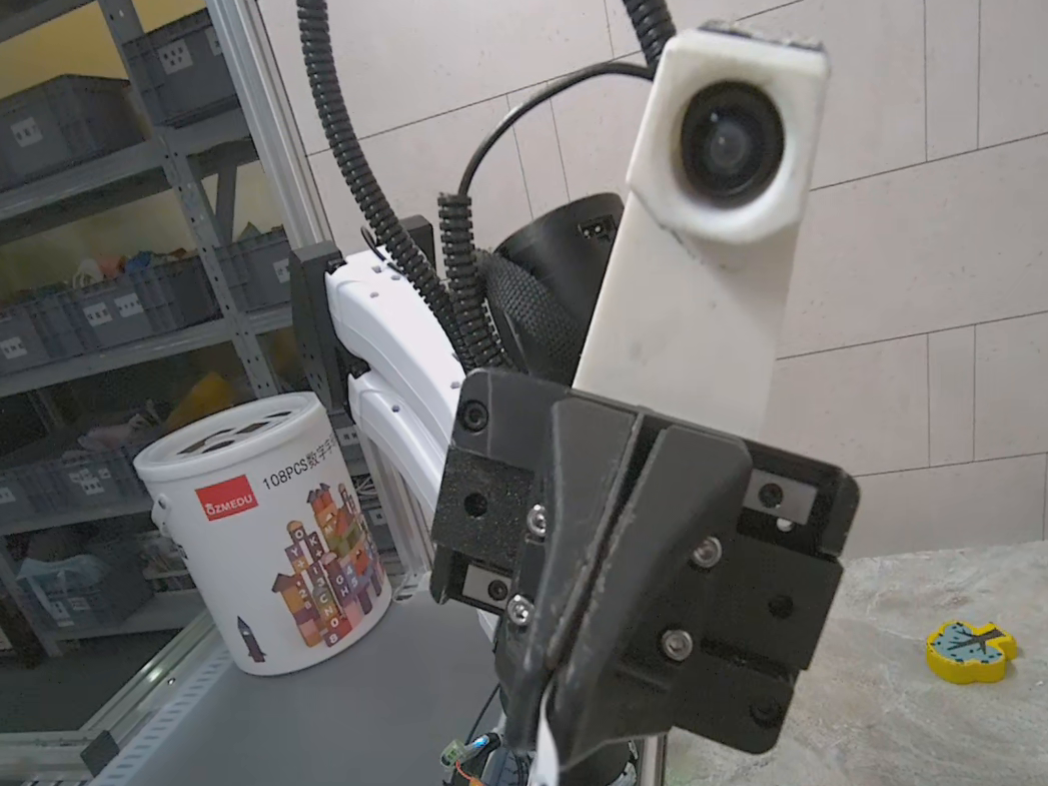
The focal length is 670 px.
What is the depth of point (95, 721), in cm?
68.3
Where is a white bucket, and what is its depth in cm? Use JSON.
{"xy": [247, 481], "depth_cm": 61.1}
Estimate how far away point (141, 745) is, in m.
0.646
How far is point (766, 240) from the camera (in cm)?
14.3
